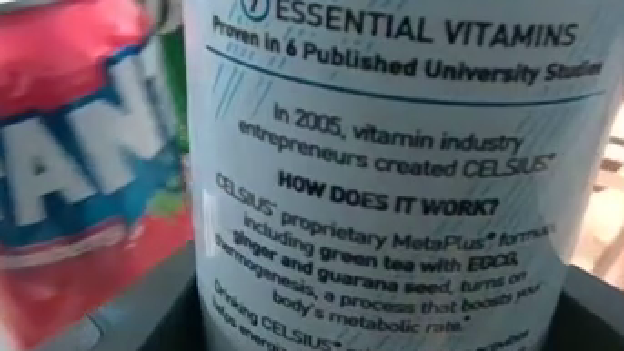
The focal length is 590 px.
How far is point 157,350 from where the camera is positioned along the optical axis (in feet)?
0.24

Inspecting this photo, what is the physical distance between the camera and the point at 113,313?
0.246ft

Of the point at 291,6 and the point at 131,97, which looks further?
the point at 131,97

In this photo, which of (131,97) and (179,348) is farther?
(131,97)

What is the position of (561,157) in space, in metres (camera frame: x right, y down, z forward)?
(0.026, -0.002, 0.061)

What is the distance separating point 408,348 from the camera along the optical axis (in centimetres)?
6.7

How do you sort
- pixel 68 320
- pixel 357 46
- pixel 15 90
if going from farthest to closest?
pixel 68 320, pixel 15 90, pixel 357 46

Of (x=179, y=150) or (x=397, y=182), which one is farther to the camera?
(x=179, y=150)

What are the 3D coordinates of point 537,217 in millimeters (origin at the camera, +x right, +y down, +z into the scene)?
(24, 4, 64)

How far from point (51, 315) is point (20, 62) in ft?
0.23

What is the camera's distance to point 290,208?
0.207ft

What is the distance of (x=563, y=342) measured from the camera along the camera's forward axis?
84 mm

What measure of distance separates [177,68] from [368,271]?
238 millimetres

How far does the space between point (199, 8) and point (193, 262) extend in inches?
1.77

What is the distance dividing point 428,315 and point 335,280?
0.036 ft

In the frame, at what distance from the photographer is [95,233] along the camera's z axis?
149mm

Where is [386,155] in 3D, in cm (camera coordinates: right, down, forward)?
(0.7, -0.2, 5.7)

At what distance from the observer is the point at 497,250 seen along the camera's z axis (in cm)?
6.3

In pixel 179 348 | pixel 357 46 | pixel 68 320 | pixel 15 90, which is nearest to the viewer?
pixel 357 46

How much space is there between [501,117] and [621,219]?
0.707ft

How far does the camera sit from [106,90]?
0.14m

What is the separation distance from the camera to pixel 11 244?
14.5 centimetres
